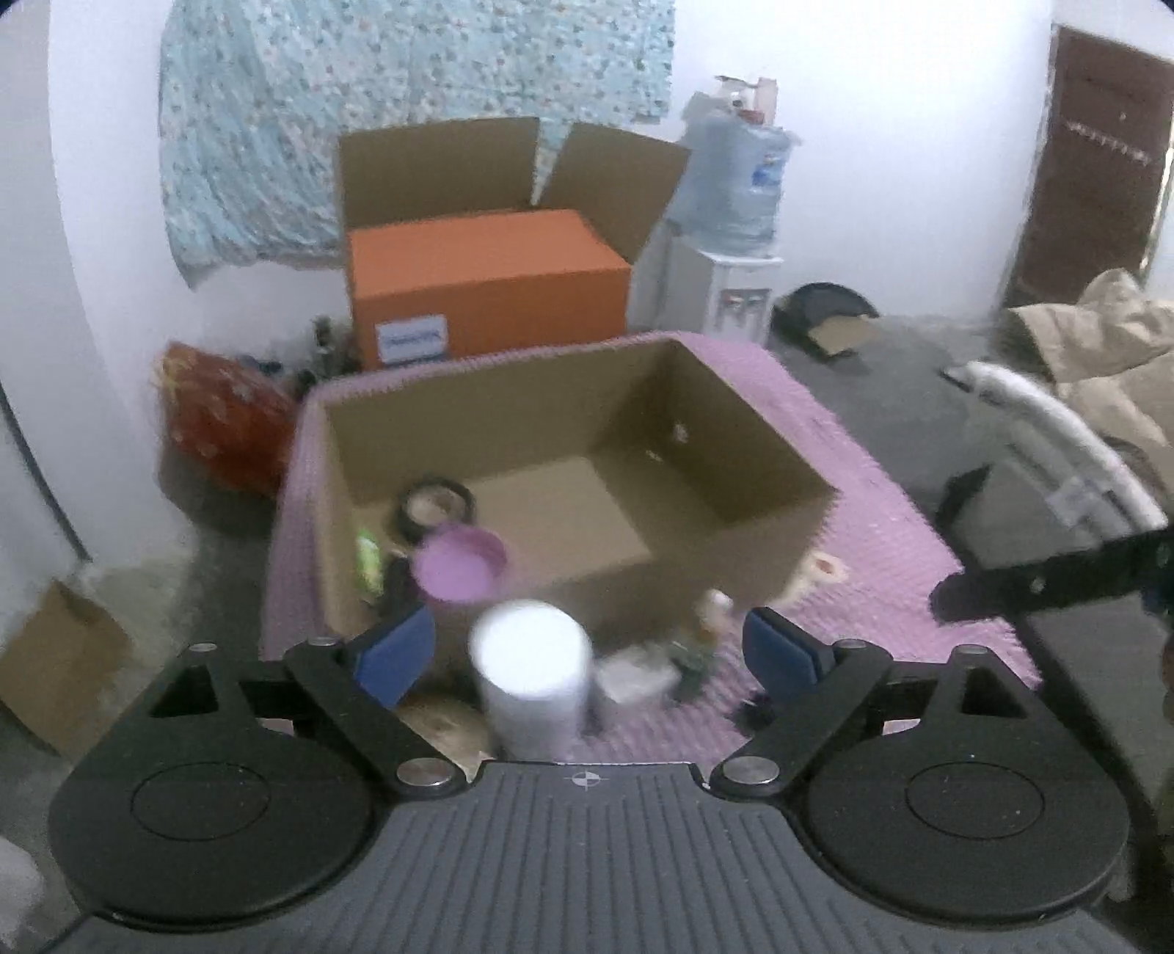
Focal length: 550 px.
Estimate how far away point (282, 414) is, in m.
1.016
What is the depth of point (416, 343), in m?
0.731
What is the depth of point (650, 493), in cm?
47.9
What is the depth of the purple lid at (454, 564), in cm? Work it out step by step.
Actual size ≈ 7.0 cm
Endpoints: (412, 564), (508, 564)
Size in pixels = 508 - 412 = 96 px
Depth = focal length * actual size / size in pixels = 550 * 7.0 / 96 = 40.1 cm
